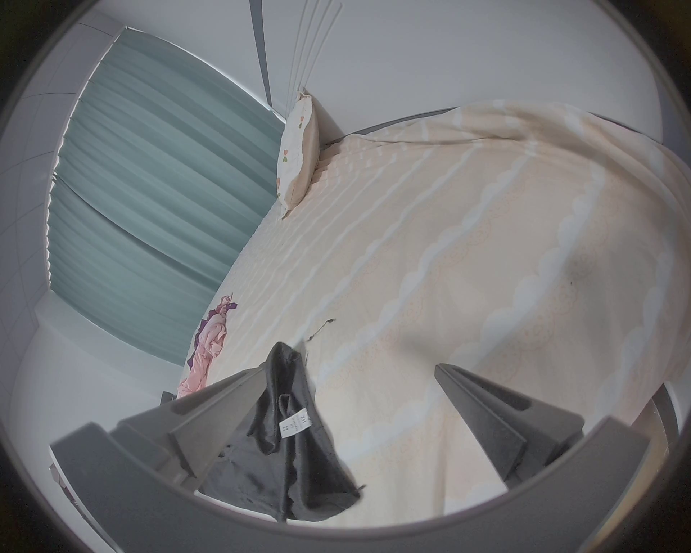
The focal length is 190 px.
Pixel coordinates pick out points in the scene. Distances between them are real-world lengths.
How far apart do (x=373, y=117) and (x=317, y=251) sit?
356 millimetres

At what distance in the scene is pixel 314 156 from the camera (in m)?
0.591

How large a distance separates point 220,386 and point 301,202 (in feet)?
2.002

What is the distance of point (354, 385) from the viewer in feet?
0.478

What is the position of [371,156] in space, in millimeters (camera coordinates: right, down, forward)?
(59, -271, 374)

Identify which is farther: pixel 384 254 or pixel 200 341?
pixel 200 341

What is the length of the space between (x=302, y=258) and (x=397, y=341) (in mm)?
259

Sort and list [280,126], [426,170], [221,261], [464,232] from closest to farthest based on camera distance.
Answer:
[464,232], [426,170], [280,126], [221,261]

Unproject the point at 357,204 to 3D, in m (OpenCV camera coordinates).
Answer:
(0.021, -0.124, 0.306)

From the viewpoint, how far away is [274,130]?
119.8 cm

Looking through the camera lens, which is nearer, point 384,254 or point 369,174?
point 384,254

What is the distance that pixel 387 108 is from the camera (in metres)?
0.294

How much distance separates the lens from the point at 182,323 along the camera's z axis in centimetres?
170.0

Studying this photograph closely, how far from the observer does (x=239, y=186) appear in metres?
1.321

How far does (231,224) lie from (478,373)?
5.933ft

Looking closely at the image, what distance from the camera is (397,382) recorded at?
4.82 inches

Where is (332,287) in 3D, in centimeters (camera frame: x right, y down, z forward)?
(-1.6, 1.3, 23.8)

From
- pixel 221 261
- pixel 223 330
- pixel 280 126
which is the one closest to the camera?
pixel 223 330

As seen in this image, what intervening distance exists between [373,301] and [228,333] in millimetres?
540

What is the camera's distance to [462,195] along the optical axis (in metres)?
0.158

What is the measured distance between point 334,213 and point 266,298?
235 millimetres

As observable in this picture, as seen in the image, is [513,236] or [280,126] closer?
[513,236]

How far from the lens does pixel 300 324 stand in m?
0.250
